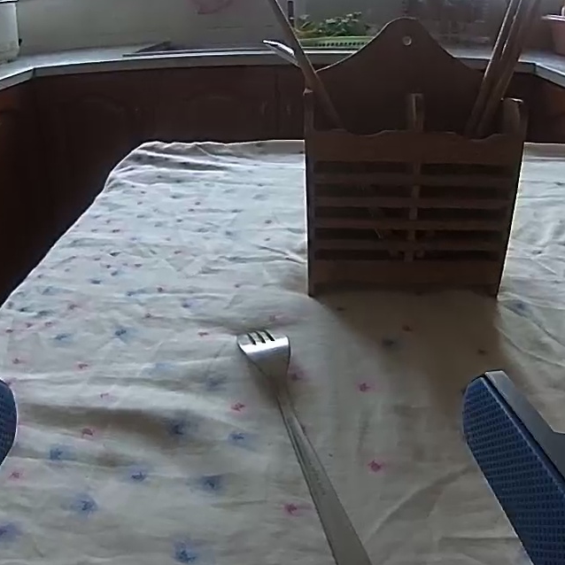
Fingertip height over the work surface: 113 millimetres
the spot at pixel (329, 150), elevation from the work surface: 101 millimetres
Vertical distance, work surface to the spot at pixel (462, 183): 81 millimetres
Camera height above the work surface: 196 millimetres
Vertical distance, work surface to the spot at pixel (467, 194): 73 millimetres
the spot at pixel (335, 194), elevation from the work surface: 71 millimetres
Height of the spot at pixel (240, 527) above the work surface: 0 millimetres
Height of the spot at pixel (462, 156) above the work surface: 100 millimetres
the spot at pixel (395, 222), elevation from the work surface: 53 millimetres
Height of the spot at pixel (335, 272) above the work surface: 15 millimetres
